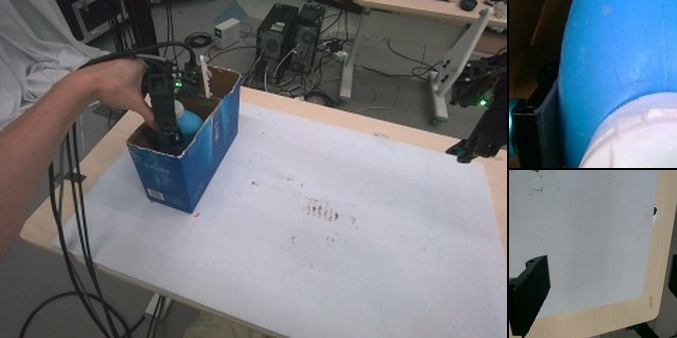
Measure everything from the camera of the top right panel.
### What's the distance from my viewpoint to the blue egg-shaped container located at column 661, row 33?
0.075 m

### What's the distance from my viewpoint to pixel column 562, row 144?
0.091 m

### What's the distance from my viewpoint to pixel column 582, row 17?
0.086 m

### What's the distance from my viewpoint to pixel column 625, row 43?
0.077 m

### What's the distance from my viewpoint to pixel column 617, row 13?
0.080 m

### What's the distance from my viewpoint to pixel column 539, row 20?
0.234 m

